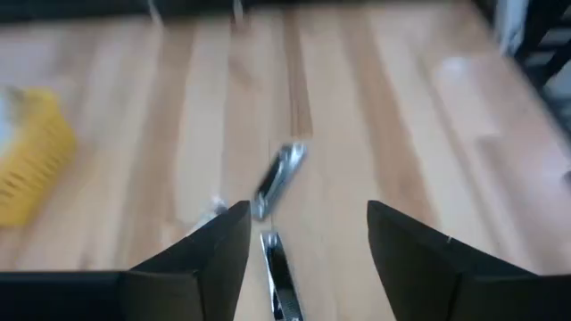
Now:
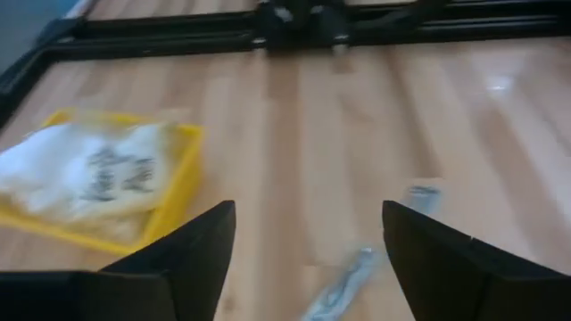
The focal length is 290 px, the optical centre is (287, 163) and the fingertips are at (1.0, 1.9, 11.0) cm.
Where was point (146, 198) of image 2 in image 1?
out of view
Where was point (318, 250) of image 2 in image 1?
[180, 207]
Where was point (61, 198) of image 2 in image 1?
out of view
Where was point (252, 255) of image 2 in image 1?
[115, 216]
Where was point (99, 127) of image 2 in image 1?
out of view
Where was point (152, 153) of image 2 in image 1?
out of view
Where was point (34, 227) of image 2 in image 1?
out of view
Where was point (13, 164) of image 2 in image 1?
out of view
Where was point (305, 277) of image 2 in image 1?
[162, 234]
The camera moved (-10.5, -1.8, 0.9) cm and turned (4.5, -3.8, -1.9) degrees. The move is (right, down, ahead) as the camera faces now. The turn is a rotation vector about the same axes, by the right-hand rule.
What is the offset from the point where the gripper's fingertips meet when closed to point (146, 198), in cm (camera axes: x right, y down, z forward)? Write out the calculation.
In image 1: out of view, so can't triangulate
Estimated depth ≈ 22.0 cm
Right of the camera = (x - centre x) · depth / focal length = (146 - 287) · 22.0 / 290 = -10.7 cm
Down from the camera = (y - centre y) · depth / focal length = (198 - 163) · 22.0 / 290 = 2.7 cm
Offset = (right, down, depth) - fingertips = (-10.7, 2.7, 22.0) - (1.0, 1.9, 11.0) = (-11.7, 0.8, 11.0) cm
Would closing now pinch that exact spot? no
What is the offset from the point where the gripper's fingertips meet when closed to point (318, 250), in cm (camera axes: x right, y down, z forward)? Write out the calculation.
In image 1: (180, 207)
Lens distortion: small
Without the rotation = (180, 207) rotated by (-4.5, 3.8, 1.9) degrees = (198, 226)
Parallax in x = 198 - 318 = -120 px
Pixels from centre = 198 - 287 = -89 px
Depth = (focal length · move right - pixels from centre · move ahead) / parallax = (290 · (-10.5) - (-89) · 0.9) / (-120) = (-3045 - (-80.1)) / (-120) = -2964.9 / (-120) = 24.7 cm
Right of the camera = (x - centre x) · depth / focal length = (318 - 287) · 24.7 / 290 = 2.6 cm
Down from the camera = (y - centre y) · depth / focal length = (250 - 163) · 24.7 / 290 = 7.4 cm
Offset = (right, down, depth) - fingertips = (2.6, 7.4, 24.7) - (1.0, 1.9, 11.0) = (1.6, 5.5, 13.7) cm
Would closing now pinch that exact spot? no
